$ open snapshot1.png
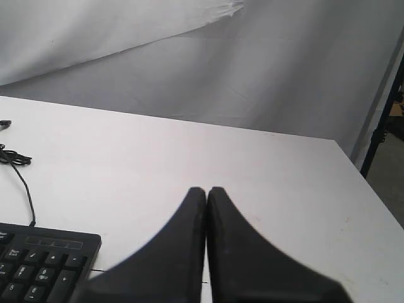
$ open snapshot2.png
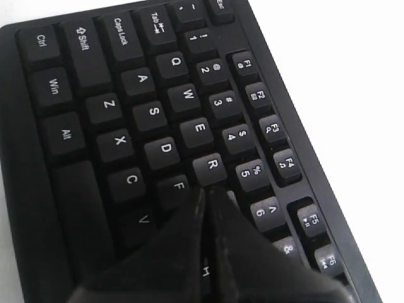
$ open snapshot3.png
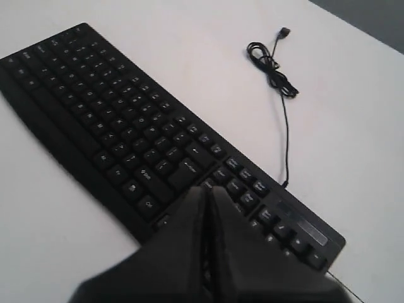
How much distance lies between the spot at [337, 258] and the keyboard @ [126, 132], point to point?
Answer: About 10.0 inches, straight-line.
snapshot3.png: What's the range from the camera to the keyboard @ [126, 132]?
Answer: 13.5 inches.
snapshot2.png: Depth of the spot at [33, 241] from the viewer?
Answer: The spot at [33, 241] sits about 5.1 inches away.
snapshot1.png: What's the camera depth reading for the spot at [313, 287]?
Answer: Estimated at 2.1 inches.
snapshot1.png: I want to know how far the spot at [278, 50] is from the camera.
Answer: The depth is 36.0 inches.
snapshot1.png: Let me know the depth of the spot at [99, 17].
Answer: That's 33.8 inches.
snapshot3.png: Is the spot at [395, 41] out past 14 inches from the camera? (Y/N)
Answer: Y
